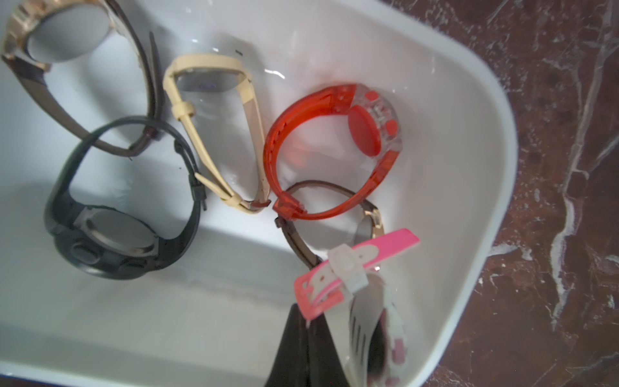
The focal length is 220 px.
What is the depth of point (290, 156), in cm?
14.2
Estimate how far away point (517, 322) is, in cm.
19.0
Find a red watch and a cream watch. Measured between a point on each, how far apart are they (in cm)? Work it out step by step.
Red watch: pixel (353, 100), depth ≈ 12.1 cm
Cream watch: pixel (207, 73), depth ≈ 10.2 cm
Gap across the image ≈ 7.3 cm
Depth gap = 12.1 - 10.2 = 1.9 cm
Total distance = √(gap across the image² + depth gap²) = √(7.3² + 1.9²) = 7.5 cm
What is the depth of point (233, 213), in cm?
14.5
